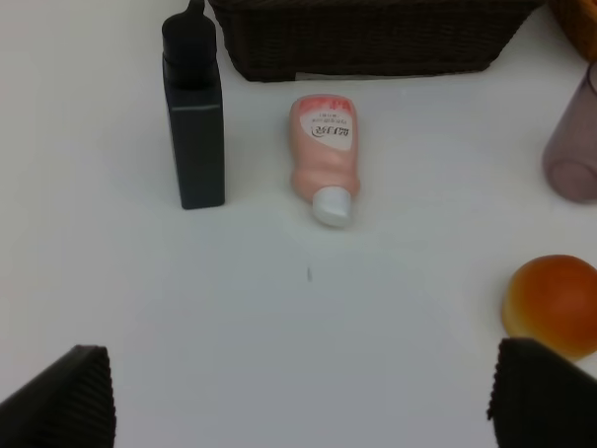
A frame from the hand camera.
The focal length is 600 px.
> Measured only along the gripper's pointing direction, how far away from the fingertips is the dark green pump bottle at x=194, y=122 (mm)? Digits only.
266
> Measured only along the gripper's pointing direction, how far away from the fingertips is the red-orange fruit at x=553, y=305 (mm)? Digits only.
209
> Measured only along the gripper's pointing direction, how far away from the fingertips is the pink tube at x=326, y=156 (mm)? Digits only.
325
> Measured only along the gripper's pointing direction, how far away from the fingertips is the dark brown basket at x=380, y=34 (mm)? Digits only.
410
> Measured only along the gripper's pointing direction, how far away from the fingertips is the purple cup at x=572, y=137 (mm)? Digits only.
333
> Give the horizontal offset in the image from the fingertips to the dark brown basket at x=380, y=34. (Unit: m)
right by 0.076
